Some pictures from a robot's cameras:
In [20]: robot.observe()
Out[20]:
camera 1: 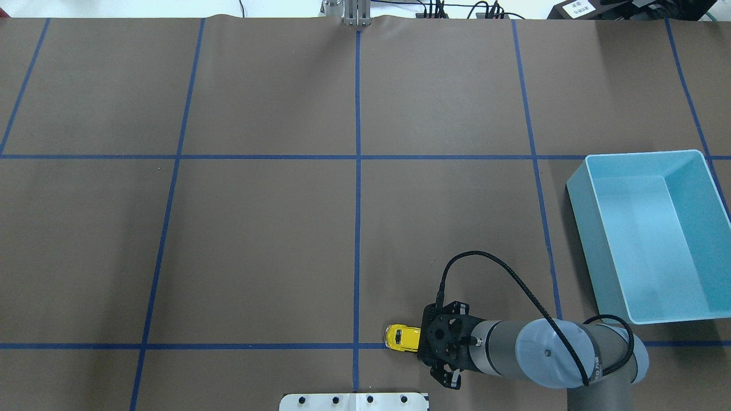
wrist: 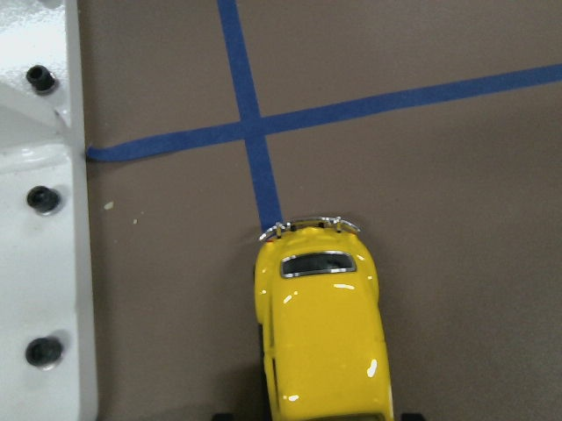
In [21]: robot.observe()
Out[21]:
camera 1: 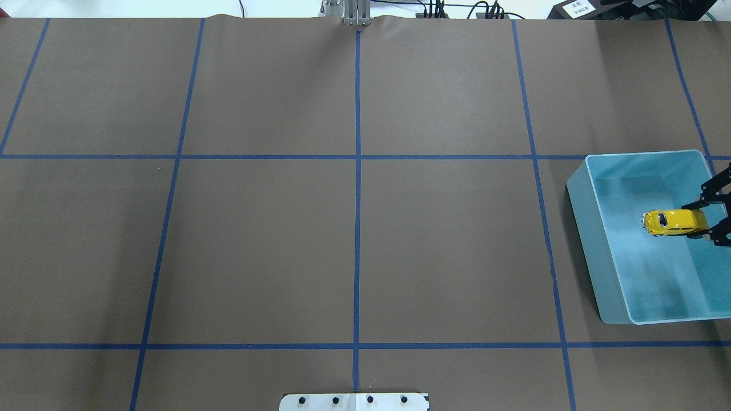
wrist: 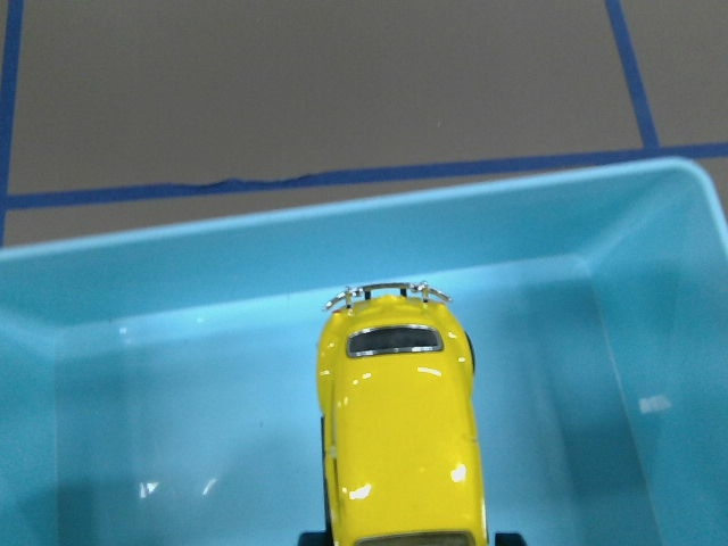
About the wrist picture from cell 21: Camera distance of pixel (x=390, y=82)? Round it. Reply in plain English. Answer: I'd estimate 13in.
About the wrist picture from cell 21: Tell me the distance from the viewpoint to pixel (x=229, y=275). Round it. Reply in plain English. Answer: Looks like 10in.
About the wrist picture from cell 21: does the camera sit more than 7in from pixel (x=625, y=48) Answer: Yes
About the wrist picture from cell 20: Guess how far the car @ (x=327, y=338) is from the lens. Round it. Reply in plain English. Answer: Maybe 5in.
